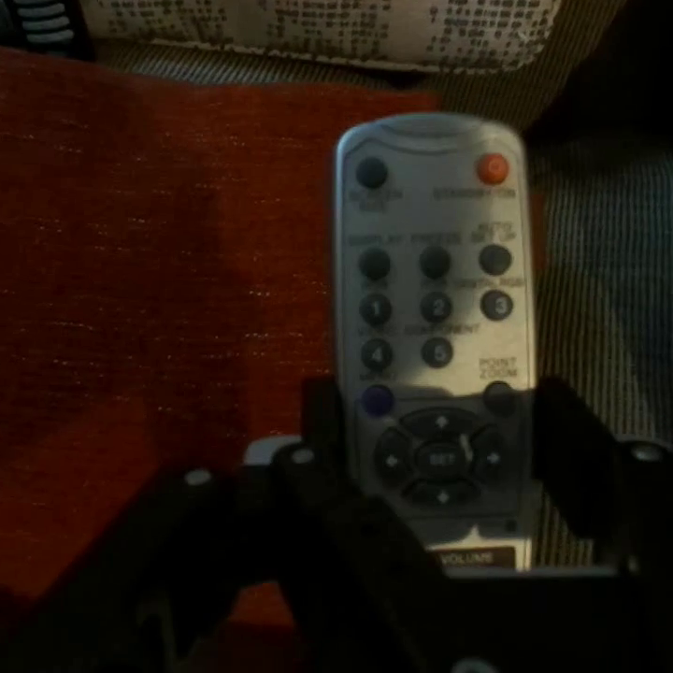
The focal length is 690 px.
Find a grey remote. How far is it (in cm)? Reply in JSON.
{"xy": [434, 218], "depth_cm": 15.9}
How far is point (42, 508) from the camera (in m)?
0.36
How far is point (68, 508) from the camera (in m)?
0.36
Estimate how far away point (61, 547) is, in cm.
37.2
